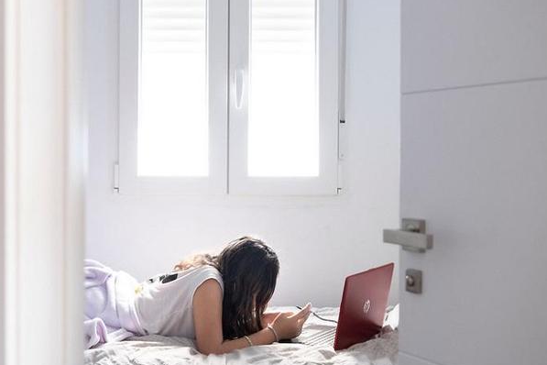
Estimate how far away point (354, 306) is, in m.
2.279
